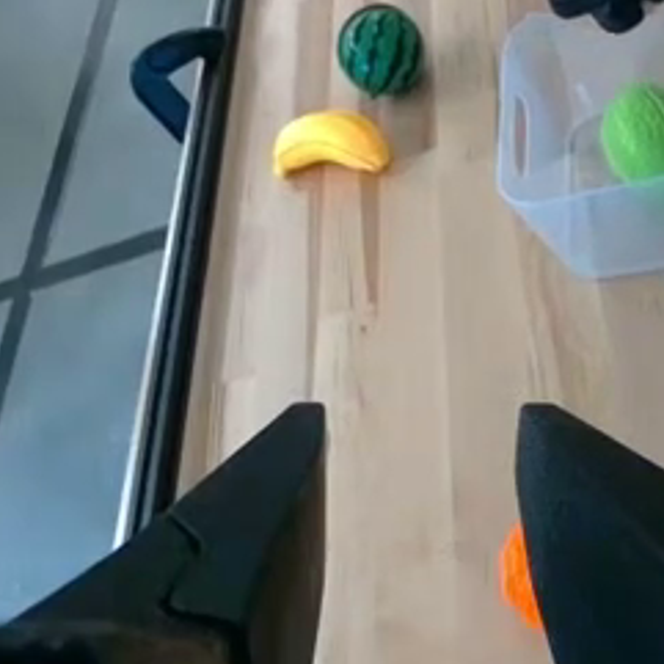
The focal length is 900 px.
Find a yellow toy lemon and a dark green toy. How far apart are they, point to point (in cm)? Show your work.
Yellow toy lemon: at (329, 136), depth ~ 61.9 cm
Dark green toy: at (378, 37), depth ~ 60.9 cm
Difference across the image ~ 7.4 cm
Depth difference = 61.9 - 60.9 = 1.0 cm
Total distance = sqrt(difference across the image**2 + depth difference**2) = sqrt(7.4**2 + 1.0**2) = 7.5 cm
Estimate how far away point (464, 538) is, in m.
0.451
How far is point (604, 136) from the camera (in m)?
0.490
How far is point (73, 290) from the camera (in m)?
2.204
